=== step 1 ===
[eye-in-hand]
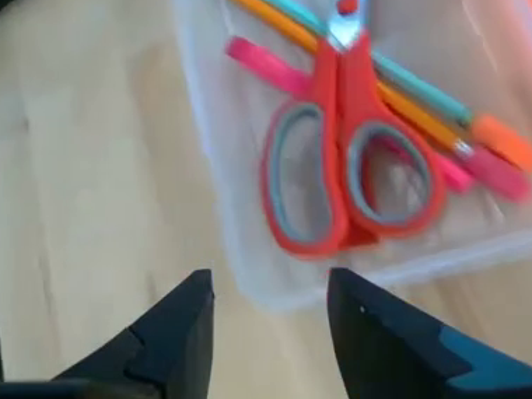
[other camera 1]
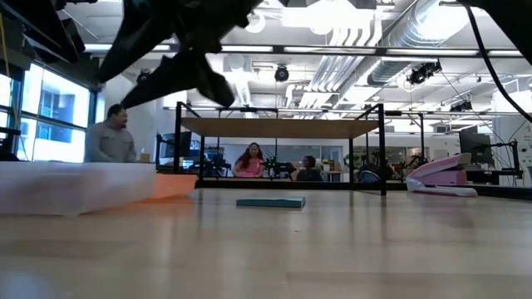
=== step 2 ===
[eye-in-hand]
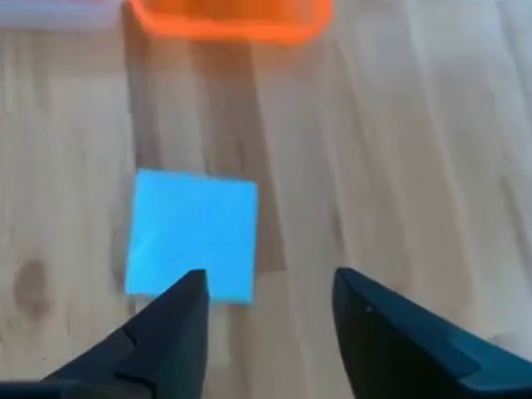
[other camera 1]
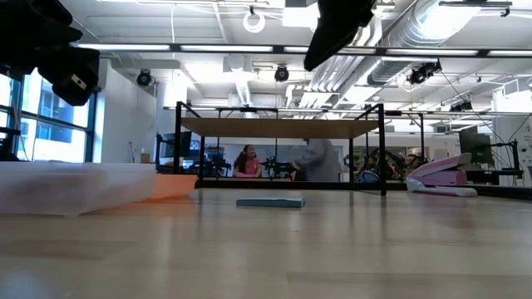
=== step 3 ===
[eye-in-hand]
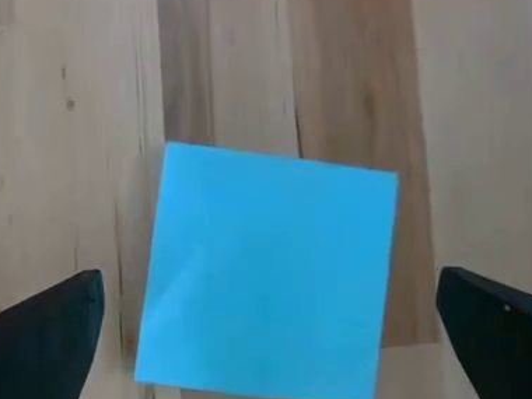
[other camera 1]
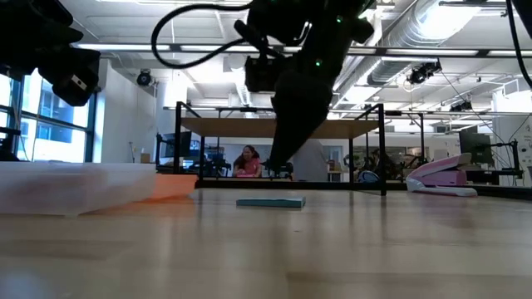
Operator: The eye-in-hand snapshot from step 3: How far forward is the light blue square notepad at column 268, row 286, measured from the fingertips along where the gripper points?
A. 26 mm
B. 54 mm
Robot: A
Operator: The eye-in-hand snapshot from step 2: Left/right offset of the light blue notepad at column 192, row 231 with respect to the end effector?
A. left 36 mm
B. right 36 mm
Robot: A
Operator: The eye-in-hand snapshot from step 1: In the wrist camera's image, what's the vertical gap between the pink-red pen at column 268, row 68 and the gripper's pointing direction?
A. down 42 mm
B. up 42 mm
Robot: B
